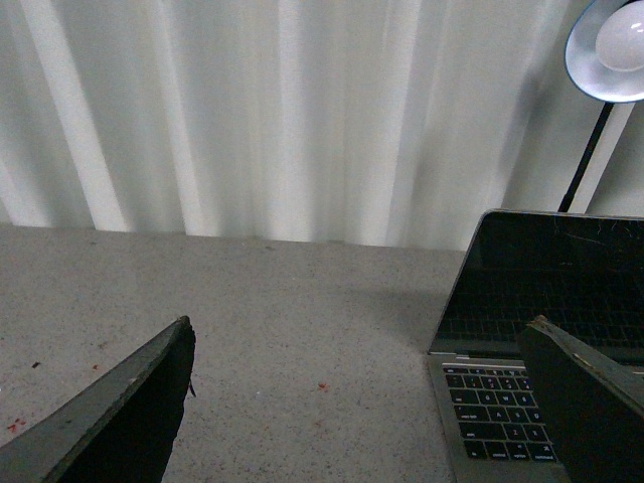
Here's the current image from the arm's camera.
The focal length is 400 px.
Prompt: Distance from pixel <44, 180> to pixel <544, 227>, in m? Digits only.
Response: 0.710

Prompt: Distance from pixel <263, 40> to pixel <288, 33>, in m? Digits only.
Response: 0.039

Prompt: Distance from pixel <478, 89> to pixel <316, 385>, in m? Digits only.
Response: 0.439

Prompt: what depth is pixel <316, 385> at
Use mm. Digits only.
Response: 417

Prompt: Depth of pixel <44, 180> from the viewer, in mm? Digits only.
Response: 642

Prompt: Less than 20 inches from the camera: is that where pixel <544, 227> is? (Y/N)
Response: Y

